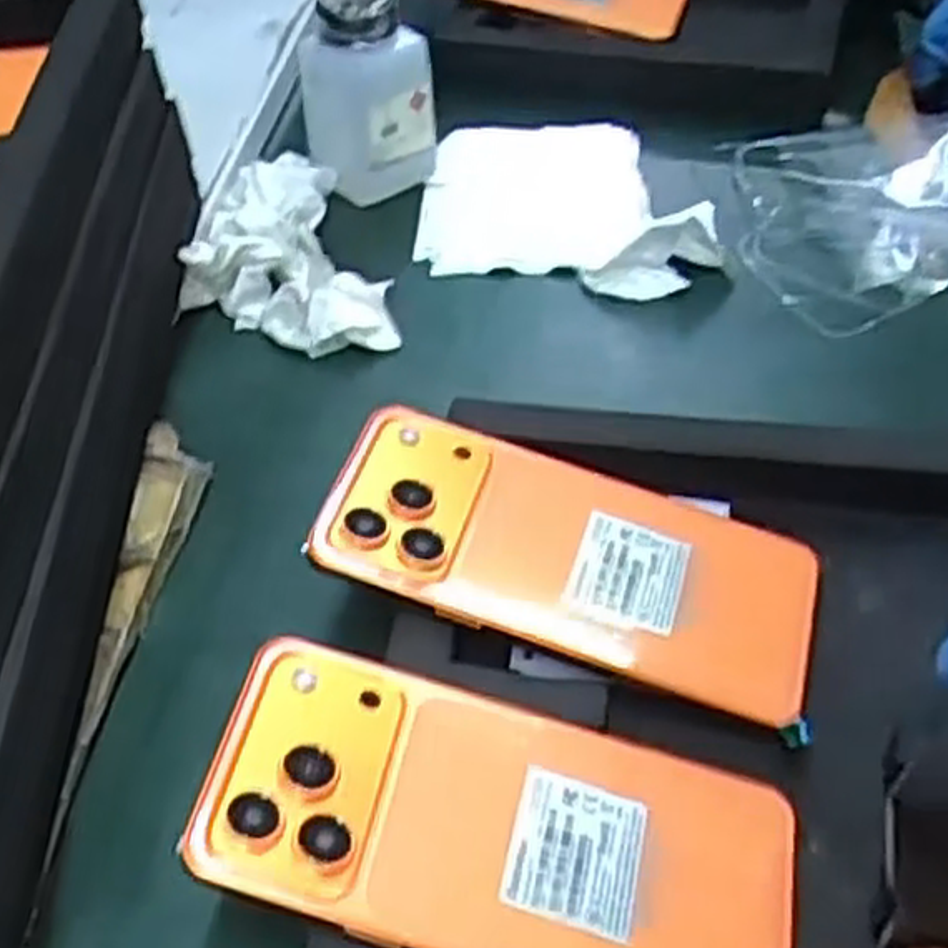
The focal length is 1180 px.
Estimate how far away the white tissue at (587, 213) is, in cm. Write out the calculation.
Opposite edges: (419, 213), (724, 253)
Actual span ≈ 15.5 cm
Span in the image = √((724 − 419)² + (253 − 213)²) = 308 px
Depth = focal length × actual span ÷ span in the image = 1180 × 15.5 ÷ 308 = 59.4 cm
